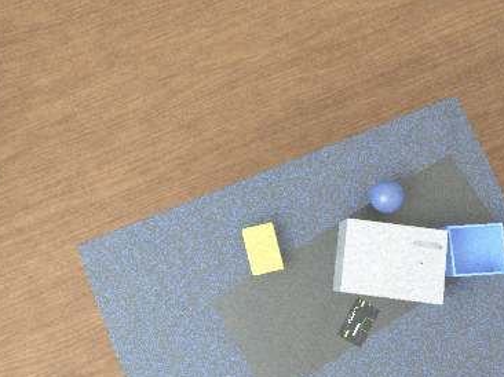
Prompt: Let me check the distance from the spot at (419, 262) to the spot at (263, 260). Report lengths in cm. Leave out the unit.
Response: 29.8

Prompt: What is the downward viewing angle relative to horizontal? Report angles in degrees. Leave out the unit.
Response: 80

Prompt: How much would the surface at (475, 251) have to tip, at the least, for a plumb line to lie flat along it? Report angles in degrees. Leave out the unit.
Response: 90

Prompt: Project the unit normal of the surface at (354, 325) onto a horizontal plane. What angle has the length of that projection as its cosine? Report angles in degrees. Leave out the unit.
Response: 90

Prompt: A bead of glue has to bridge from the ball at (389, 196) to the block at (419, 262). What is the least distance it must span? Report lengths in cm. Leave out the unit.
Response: 2.6

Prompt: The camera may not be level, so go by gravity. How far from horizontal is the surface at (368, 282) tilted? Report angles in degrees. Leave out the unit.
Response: 0

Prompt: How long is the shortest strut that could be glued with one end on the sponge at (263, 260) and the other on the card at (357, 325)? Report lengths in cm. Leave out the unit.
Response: 16.1

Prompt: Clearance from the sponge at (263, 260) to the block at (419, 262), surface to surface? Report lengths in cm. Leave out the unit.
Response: 10.8

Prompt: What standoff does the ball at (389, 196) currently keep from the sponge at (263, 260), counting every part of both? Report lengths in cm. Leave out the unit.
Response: 20.6

